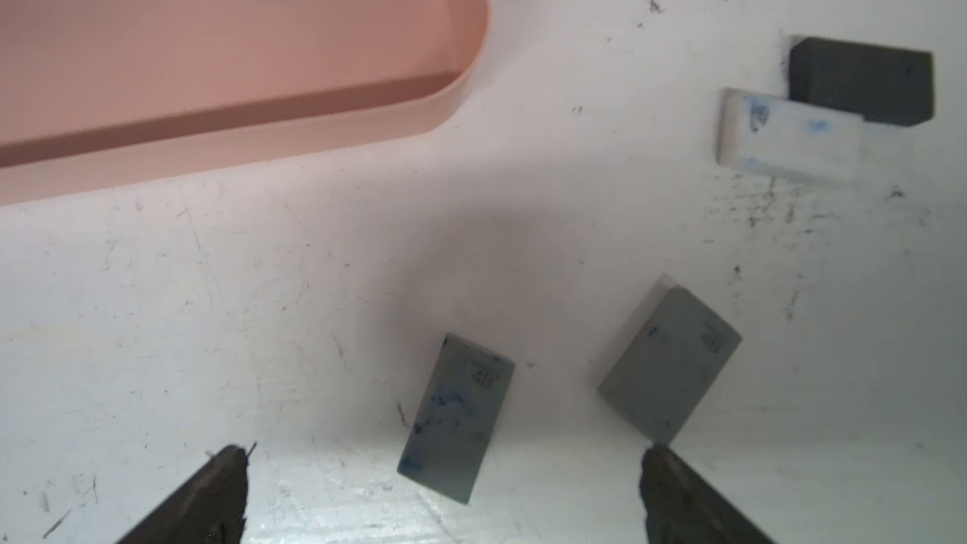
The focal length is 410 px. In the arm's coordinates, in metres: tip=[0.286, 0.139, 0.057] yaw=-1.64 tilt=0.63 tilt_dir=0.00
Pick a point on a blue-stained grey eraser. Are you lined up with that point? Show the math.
Blue-stained grey eraser: pixel (458, 417)
Spot straight below the gripper: (453, 420)
Error right in the picture ≈ 0.001 m
Error up in the picture ≈ 0.001 m
Picture right, in the arm's axes = (cos(yaw), sin(yaw)) = (cos(-1.64), sin(-1.64)) = (-0.069, -0.998)
Picture up, in the arm's axes = (-sin(yaw), cos(yaw)) = (0.998, -0.069)
Move = error right · picture right + error up · picture up = 0.001 · (-0.069, -0.998) + 0.001 · (0.998, -0.069) = (0.001, -0.001) m
Target = tip + move = (0.286, 0.139) + (0.001, -0.001) = (0.287, 0.138) m
Distance to move = √(0.001² + (-0.001)²) = 0.001 m
Lined up (within 0.02 m)? 0.001 < 0.02, so yes
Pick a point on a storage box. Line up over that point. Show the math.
Storage box: pixel (116, 61)
Spot straight below the gripper: (453, 420)
Error right in the picture ≈ -0.132 m
Error up in the picture ≈ 0.120 m
Picture right, in the arm's axes = (cos(yaw), sin(yaw)) = (cos(-1.64), sin(-1.64)) = (-0.069, -0.998)
Picture up, in the arm's axes = (-sin(yaw), cos(yaw)) = (0.998, -0.069)
Move = error right · picture right + error up · picture up = -0.132 · (-0.069, -0.998) + 0.120 · (0.998, -0.069) = (0.129, 0.123) m
Target = tip + move = (0.286, 0.139) + (0.129, 0.123) = (0.415, 0.262) m
Distance to move = √(0.129² + 0.123²) = 0.178 m
Lined up before the move (within 0.02 m)? 0.178 ≥ 0.02, so no
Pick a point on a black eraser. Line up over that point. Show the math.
Black eraser: pixel (861, 80)
Spot straight below the gripper: (453, 420)
Error right in the picture ≈ 0.148 m
Error up in the picture ≈ 0.110 m
Picture right, in the arm's axes = (cos(yaw), sin(yaw)) = (cos(-1.64), sin(-1.64)) = (-0.069, -0.998)
Picture up, in the arm's axes = (-sin(yaw), cos(yaw)) = (0.998, -0.069)
Move = error right · picture right + error up · picture up = 0.148 · (-0.069, -0.998) + 0.110 · (0.998, -0.069) = (0.100, -0.155) m
Target = tip + move = (0.286, 0.139) + (0.100, -0.155) = (0.386, -0.016) m
Distance to move = √(0.100² + (-0.155)²) = 0.184 m
Lined up before the move (within 0.02 m)? 0.184 ≥ 0.02, so no
